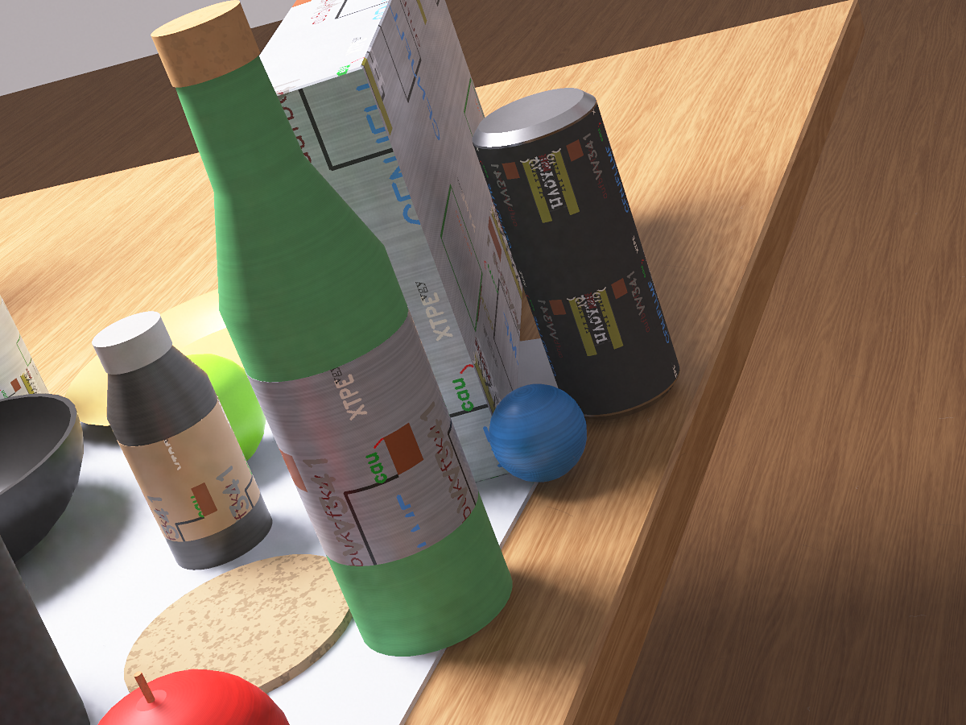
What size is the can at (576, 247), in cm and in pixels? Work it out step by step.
Real size ≈ 14.0 cm
Opposite edges: (526, 96), (631, 413)
Apparent size = √((631 − 526)² + (413 − 96)²) = 334 px
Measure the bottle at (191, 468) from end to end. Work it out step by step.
Real size ≈ 11.2 cm
Opposite edges: (121, 320), (234, 559)
Apparent size = √((234 − 121)² + (559 − 320)²) = 264 px
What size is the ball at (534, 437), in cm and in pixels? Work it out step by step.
Real size ≈ 3.9 cm
Opposite edges: (516, 476), (559, 389)
Apparent size = √((559 − 516)² + (476 − 389)²) = 97 px
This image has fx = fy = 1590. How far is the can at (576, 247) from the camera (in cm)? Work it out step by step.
Distance from the camera = focal length × real size / apparent size = 1590 × 14.0 / 334 = 66.6 cm
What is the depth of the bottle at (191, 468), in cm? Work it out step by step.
Distance from the camera = focal length × real size / apparent size = 1590 × 11.2 / 264 = 67.5 cm
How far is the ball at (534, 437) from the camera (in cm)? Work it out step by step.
Distance from the camera = focal length × real size / apparent size = 1590 × 3.9 / 97 = 63.9 cm
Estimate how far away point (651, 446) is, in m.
0.652
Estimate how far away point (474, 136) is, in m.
0.648
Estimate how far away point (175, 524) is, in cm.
67.3
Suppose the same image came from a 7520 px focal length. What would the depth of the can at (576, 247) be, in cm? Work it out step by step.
Distance from the camera = focal length × real size / apparent size = 7520 × 14.0 / 334 = 315.2 cm
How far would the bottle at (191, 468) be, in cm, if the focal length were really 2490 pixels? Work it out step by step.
Distance from the camera = focal length × real size / apparent size = 2490 × 11.2 / 264 = 105.6 cm
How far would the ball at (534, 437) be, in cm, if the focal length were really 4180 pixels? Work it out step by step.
Distance from the camera = focal length × real size / apparent size = 4180 × 3.9 / 97 = 168.1 cm
